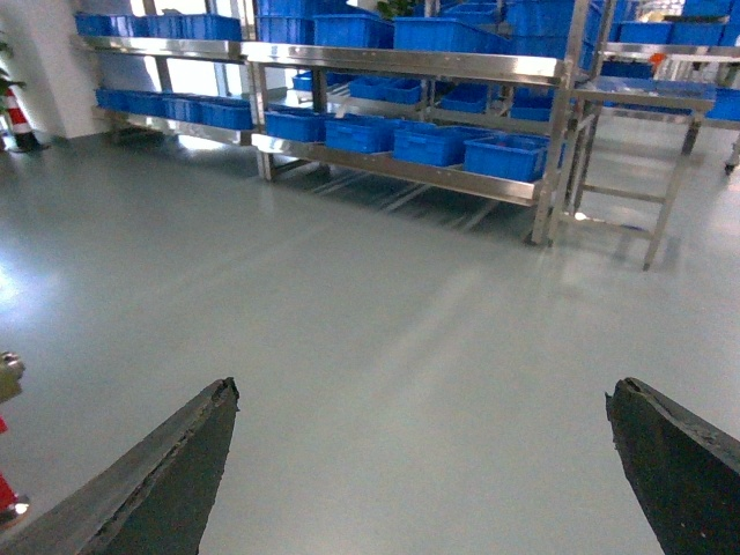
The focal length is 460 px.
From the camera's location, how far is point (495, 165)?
224.3cm

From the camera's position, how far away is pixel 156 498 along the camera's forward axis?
69 millimetres

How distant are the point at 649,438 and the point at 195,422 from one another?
8.3 cm

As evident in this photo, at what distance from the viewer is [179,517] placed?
0.252 feet

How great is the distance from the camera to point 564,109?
2.039m

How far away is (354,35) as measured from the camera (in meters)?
2.330

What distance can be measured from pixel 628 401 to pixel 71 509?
3.83 inches

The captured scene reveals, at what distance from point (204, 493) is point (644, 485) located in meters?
0.083

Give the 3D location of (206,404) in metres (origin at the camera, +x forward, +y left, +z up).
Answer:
(0.087, 0.032, -0.022)

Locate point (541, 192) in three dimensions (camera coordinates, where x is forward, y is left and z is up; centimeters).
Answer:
(225.0, -79.4, 46.7)

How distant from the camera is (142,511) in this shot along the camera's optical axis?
66 mm

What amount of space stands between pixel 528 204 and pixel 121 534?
233.2cm

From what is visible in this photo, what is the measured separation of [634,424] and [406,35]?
249.2cm

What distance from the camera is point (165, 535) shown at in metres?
0.073

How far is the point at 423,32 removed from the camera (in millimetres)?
2191

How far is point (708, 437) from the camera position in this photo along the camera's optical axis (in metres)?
0.079

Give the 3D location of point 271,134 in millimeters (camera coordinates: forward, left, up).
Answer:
(2956, 682, 983)
